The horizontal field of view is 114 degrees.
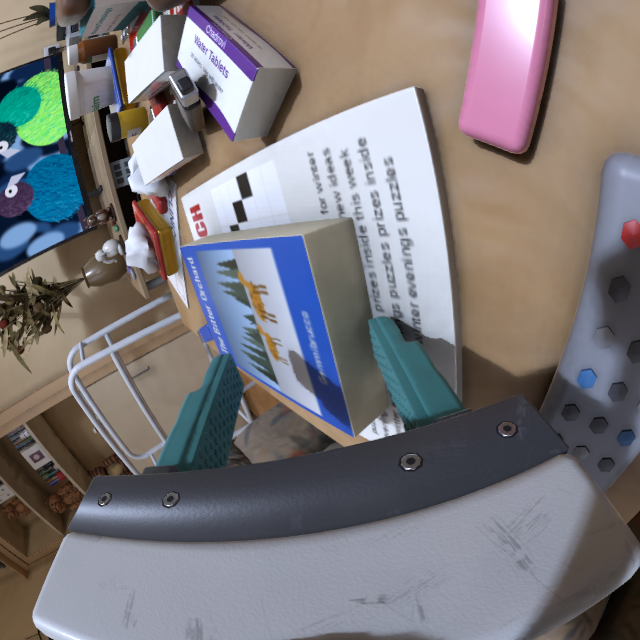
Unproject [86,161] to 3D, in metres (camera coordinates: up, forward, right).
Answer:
(0.734, 1.091, -1.081)

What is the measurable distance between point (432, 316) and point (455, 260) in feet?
0.086

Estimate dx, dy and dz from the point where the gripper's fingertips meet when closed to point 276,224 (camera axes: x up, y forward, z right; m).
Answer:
(0.073, 0.033, -0.018)

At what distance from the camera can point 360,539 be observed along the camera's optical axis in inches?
1.65

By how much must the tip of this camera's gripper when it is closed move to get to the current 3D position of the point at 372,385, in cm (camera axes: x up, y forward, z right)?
(-1.8, 1.5, 3.6)

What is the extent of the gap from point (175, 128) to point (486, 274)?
0.233m

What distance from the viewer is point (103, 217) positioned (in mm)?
837

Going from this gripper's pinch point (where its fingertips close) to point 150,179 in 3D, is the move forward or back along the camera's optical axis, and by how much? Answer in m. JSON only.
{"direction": "forward", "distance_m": 0.111}

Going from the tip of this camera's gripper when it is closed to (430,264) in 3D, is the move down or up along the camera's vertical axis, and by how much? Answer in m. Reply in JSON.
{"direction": "up", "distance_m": 0.038}

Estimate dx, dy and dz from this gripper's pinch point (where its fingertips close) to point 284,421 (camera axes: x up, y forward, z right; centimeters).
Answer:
(-17.0, 41.7, -5.7)

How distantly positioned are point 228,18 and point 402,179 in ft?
0.489

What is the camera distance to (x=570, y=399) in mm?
82

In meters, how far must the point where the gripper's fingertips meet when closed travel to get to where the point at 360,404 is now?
0.042

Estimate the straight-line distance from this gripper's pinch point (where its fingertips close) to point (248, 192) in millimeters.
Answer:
112

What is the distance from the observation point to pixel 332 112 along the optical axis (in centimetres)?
12.5

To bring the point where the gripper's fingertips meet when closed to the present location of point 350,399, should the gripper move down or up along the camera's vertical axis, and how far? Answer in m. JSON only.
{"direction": "down", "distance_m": 0.023}

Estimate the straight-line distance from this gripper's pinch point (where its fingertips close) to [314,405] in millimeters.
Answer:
47

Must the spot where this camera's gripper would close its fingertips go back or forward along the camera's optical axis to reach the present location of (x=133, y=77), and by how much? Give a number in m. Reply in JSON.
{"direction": "forward", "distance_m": 0.044}

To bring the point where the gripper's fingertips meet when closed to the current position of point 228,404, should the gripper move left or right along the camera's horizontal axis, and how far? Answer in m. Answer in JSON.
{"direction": "left", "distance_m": 0.030}

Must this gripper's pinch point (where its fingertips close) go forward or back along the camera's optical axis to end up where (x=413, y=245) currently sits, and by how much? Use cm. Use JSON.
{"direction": "back", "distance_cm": 3.1}
